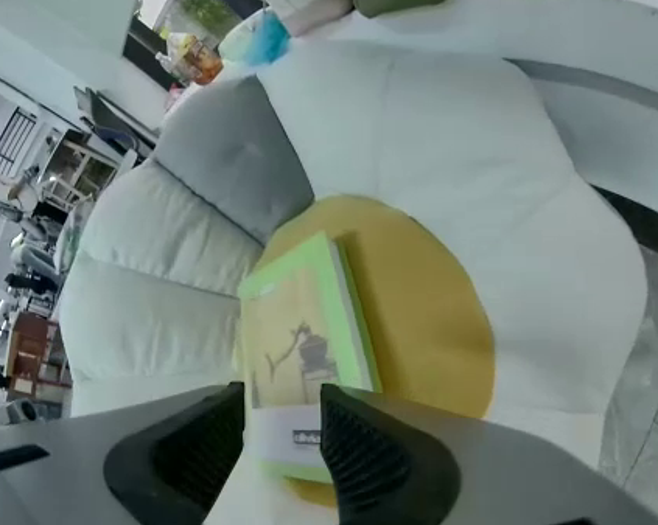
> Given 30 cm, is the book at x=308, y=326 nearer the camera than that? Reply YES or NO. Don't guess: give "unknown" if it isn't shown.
YES
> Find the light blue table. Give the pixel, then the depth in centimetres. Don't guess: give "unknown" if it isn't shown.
unknown
